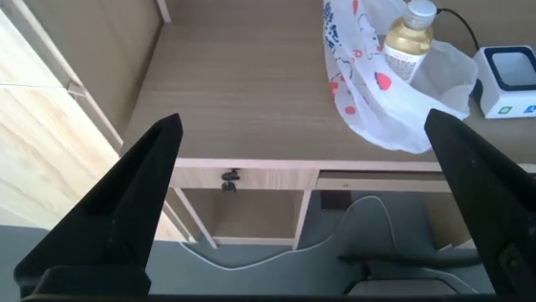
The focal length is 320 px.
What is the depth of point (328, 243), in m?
1.001
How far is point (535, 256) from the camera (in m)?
0.074
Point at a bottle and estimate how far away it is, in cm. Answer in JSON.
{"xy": [408, 42], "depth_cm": 39.2}
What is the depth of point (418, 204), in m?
1.073
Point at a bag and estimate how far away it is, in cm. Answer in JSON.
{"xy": [384, 106], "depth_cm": 42.2}
